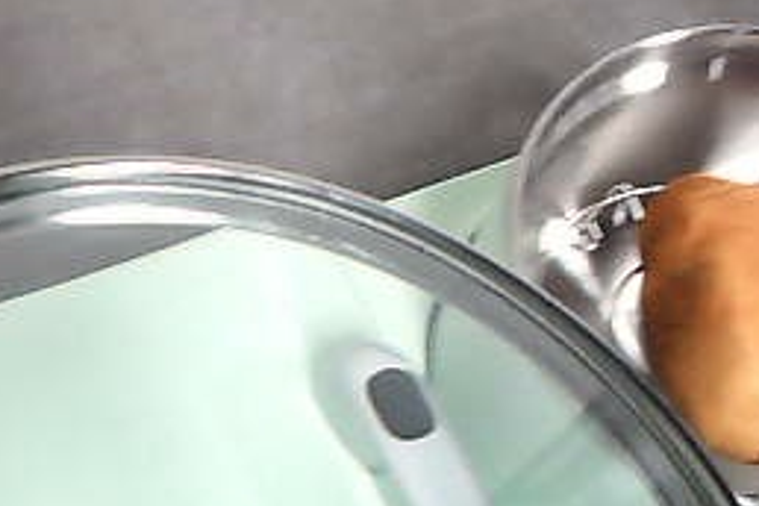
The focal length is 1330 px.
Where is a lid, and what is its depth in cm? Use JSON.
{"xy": [110, 439], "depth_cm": 21.5}
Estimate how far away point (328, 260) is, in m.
0.19
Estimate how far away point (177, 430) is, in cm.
22.5
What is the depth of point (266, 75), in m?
0.56
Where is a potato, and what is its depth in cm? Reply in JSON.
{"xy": [748, 275], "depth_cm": 37.8}
